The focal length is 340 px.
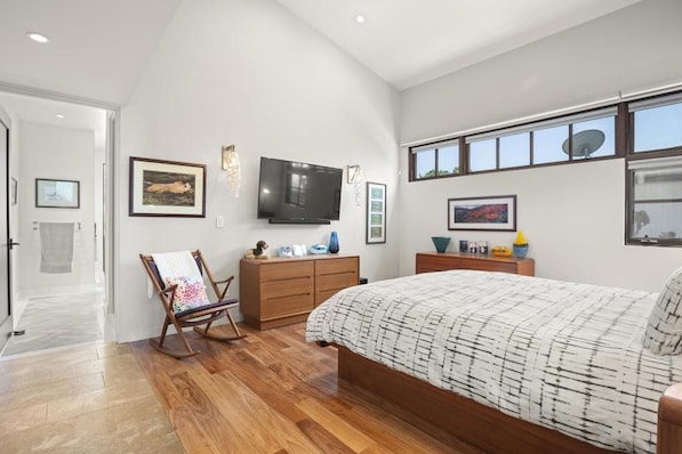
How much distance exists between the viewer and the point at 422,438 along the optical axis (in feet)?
5.60

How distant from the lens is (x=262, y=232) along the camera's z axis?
4.06 m

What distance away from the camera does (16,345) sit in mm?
3098

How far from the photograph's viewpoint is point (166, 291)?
9.09ft

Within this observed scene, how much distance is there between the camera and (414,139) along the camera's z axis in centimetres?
542

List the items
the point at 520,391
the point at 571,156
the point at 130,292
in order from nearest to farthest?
the point at 520,391, the point at 130,292, the point at 571,156

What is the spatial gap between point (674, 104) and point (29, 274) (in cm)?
822

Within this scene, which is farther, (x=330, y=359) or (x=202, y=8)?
(x=202, y=8)

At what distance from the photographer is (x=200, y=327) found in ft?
11.6

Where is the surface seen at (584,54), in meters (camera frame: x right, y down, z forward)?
(2.66, -1.89, 3.67)

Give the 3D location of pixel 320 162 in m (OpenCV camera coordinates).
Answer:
(-0.28, -0.87, 4.61)

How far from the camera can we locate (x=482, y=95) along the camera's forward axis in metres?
4.54

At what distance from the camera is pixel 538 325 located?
1.49 metres

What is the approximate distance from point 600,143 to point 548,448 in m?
3.47

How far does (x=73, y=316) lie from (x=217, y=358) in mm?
2490

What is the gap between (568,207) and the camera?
12.4 ft

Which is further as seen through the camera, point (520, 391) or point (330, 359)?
point (330, 359)

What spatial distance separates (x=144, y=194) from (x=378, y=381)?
8.93 feet

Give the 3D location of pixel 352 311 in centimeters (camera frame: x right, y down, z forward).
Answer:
(7, 53, 212)

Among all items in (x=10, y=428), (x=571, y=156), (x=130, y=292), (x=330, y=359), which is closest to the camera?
(x=10, y=428)

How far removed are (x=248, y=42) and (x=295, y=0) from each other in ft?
2.60

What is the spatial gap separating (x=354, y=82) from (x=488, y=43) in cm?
183

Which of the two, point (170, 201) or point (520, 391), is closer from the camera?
point (520, 391)
